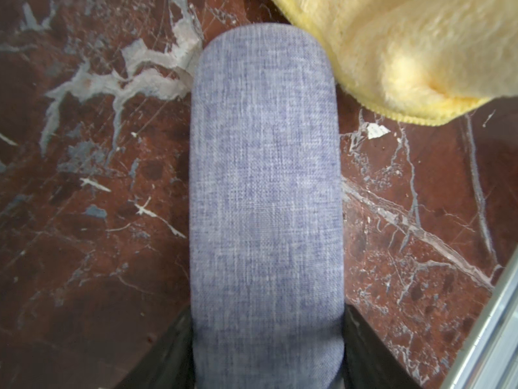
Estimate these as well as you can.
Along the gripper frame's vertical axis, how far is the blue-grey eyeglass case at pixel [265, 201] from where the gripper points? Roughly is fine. Move the gripper 5 centimeters up.
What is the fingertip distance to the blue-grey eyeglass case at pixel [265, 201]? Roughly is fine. Close to 5 centimeters.
